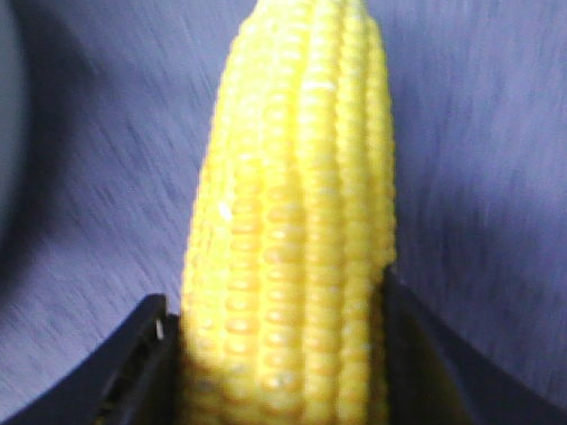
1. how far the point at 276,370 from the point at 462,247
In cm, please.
~13.0 cm.
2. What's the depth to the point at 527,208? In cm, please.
~20.1 cm.
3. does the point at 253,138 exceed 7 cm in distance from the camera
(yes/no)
Yes.
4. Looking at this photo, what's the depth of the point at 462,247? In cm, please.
~20.1 cm.
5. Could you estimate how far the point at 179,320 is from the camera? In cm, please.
~10.1 cm.
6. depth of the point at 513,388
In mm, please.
~76 mm.
